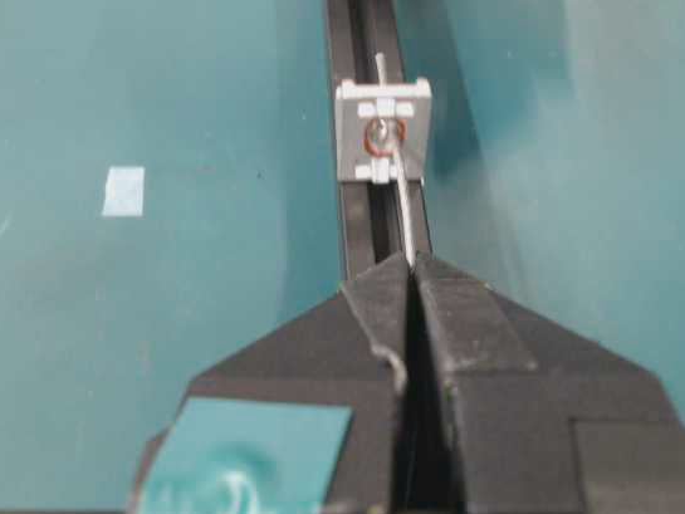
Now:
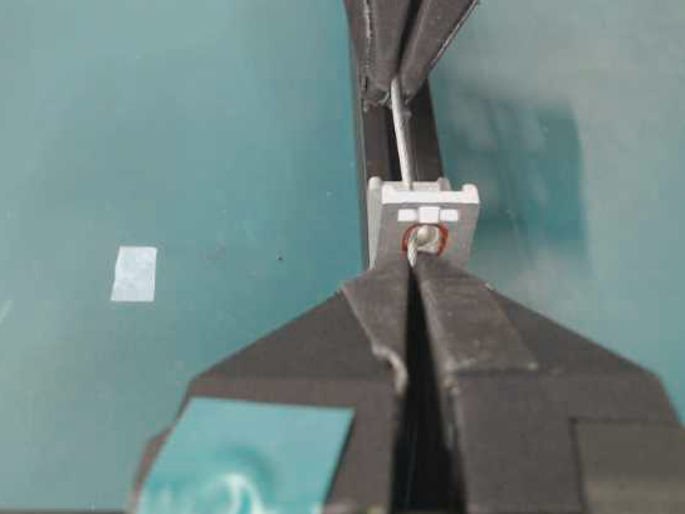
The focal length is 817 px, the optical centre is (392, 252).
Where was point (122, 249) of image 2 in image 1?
[112, 170]
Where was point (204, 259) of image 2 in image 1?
[187, 177]
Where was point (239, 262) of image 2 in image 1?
[220, 179]
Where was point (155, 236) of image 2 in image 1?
[141, 158]
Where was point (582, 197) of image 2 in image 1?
[542, 116]
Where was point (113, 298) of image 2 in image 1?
[104, 213]
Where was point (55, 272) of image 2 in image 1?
[50, 191]
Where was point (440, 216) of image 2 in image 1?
[396, 110]
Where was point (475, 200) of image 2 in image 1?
[428, 93]
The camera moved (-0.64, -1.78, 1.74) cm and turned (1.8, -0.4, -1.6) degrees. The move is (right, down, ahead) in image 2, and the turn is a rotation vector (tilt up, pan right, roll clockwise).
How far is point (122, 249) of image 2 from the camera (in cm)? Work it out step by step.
Match in image 1: (112, 170)
Lens distortion: small
Corrected for the turn = (112, 170) rotated by (-1.8, 0.4, 1.6) degrees = (121, 188)
Disparity in y = 188 - 249 = -61 px
Pixels from centre = 188 - 252 = -64 px
Depth = (focal length * move down - pixels from centre * move ahead) / disparity = (817 * (-1.78) - (-64) * 1.74) / (-61) = (-1454.26 - (-111.36)) / (-61) = -1342.9 / (-61) = 22.0 cm
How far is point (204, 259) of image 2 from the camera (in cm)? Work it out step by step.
Match in image 1: (187, 177)
Lens distortion: small
Corrected for the turn = (187, 177) rotated by (-1.8, 0.4, 1.6) degrees = (195, 197)
Disparity in y = 197 - 259 = -62 px
Pixels from centre = 197 - 252 = -55 px
Depth = (focal length * move down - pixels from centre * move ahead) / disparity = (817 * (-1.78) - (-55) * 1.74) / (-62) = (-1454.26 - (-95.7)) / (-62) = -1358.56 / (-62) = 21.9 cm
